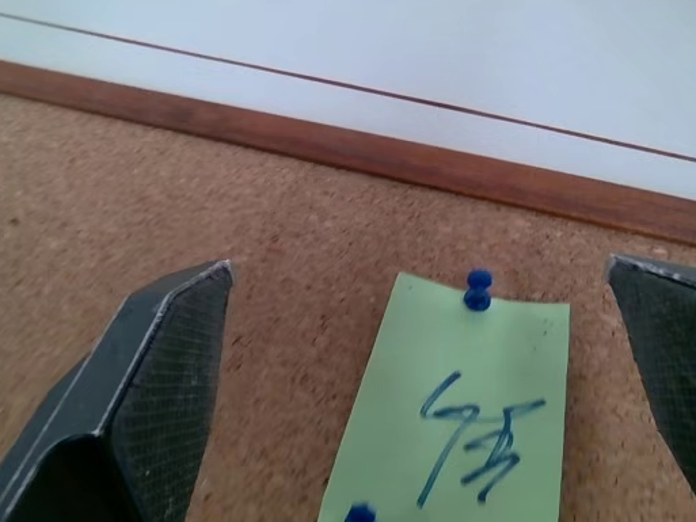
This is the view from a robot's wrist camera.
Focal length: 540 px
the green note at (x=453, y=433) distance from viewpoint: 13.7 centimeters
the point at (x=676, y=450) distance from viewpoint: 8.0 centimeters
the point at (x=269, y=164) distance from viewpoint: 19.5 centimeters
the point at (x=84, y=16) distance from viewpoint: 26.6 centimeters
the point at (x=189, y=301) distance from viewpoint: 8.2 centimeters
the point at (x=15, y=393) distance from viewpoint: 15.1 centimeters
